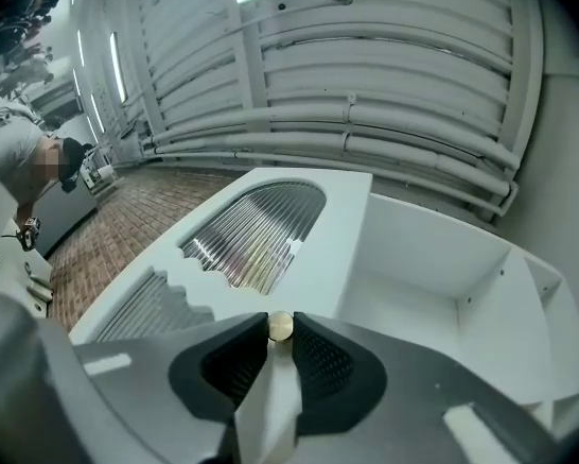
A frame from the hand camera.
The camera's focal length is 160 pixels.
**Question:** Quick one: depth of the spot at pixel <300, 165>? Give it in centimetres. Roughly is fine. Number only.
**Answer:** 105

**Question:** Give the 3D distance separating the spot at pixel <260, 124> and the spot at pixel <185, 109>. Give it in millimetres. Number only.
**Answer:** 1456

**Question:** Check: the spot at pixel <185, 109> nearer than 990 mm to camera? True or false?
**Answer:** false

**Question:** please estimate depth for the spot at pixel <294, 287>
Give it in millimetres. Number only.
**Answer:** 159

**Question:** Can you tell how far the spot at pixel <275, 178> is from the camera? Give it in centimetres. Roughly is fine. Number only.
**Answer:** 35

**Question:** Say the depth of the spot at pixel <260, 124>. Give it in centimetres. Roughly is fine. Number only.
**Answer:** 105

